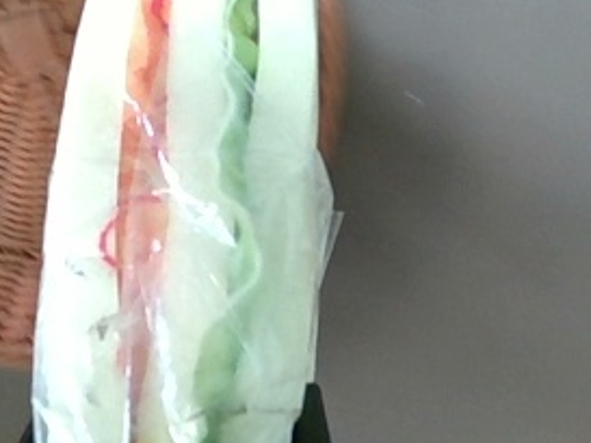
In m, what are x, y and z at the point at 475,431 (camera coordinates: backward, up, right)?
(-0.428, -0.100, 0.086)

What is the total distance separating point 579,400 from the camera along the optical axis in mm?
415

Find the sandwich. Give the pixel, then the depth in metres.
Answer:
[185,238], 0.147 metres

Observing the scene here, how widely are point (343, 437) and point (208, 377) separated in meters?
0.316

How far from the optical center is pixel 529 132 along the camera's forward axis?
1.241ft

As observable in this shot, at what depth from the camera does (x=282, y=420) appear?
0.139m

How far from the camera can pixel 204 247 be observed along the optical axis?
14.6cm

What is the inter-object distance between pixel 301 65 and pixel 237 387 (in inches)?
2.68

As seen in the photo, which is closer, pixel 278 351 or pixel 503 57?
pixel 278 351

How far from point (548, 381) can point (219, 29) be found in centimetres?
30.1

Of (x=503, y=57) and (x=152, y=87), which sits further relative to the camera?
(x=503, y=57)

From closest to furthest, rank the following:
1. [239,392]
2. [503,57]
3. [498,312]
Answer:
[239,392]
[503,57]
[498,312]

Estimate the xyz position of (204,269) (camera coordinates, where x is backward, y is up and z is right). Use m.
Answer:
(-0.144, -0.008, -0.016)

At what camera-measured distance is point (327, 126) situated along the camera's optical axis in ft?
1.144

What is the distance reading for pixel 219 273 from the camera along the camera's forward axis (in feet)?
0.474

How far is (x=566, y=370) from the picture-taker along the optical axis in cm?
41.1

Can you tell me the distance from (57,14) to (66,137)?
24.1 centimetres

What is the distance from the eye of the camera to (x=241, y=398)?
138mm
